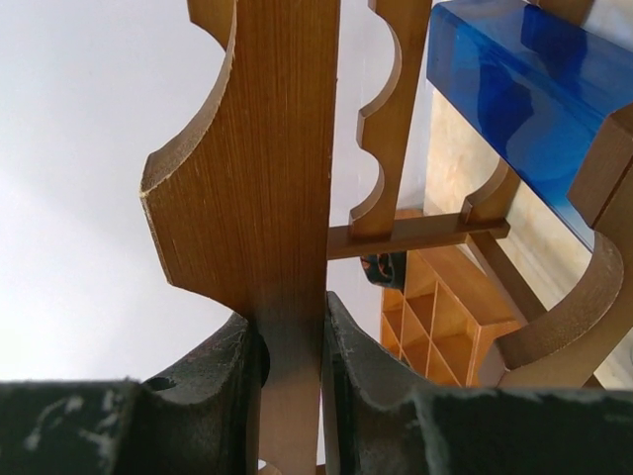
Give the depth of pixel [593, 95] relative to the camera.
20.1 centimetres.

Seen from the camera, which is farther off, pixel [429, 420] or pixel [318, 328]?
Pixel [318, 328].

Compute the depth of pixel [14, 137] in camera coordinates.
47.9 centimetres.

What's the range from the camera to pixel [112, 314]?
60.8 centimetres.

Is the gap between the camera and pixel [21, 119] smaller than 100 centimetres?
Yes.

